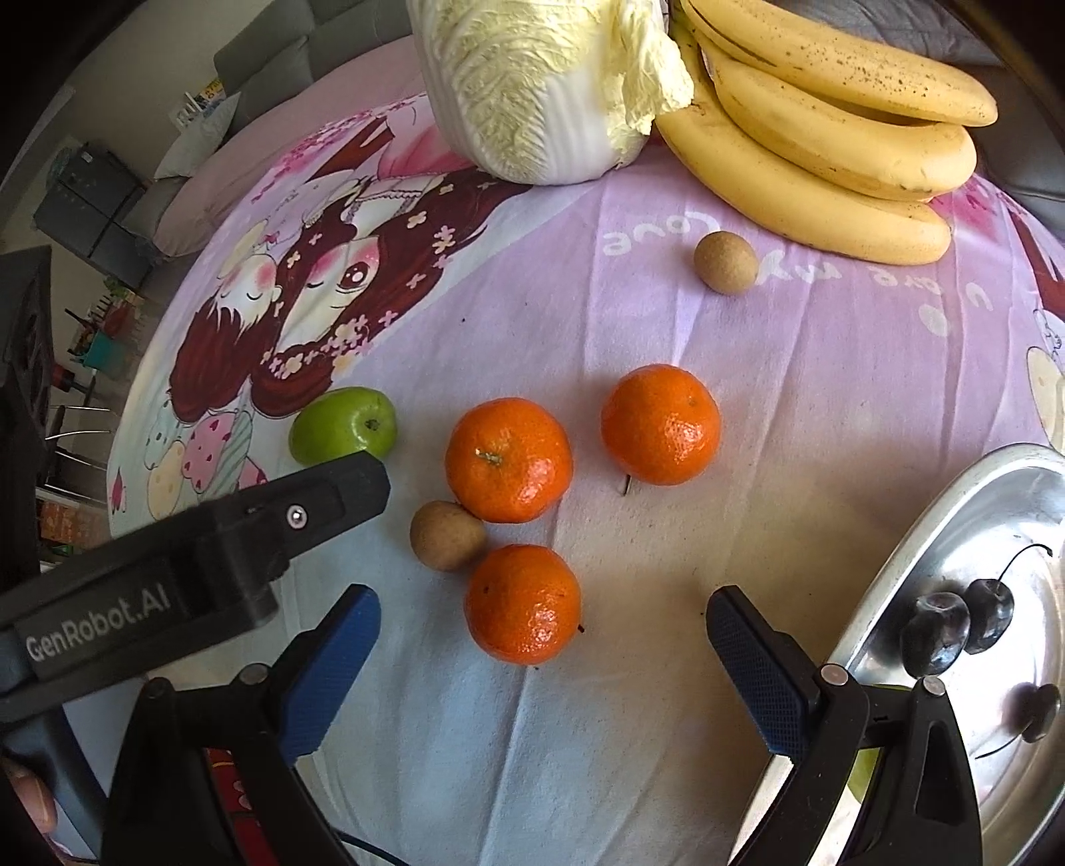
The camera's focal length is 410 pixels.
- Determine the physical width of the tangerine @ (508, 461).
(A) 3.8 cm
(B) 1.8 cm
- A
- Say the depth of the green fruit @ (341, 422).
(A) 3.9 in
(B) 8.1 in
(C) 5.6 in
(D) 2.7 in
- C
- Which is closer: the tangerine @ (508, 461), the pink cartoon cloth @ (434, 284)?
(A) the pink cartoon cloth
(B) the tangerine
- B
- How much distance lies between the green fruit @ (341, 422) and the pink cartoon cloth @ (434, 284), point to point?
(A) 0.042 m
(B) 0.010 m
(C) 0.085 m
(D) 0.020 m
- C
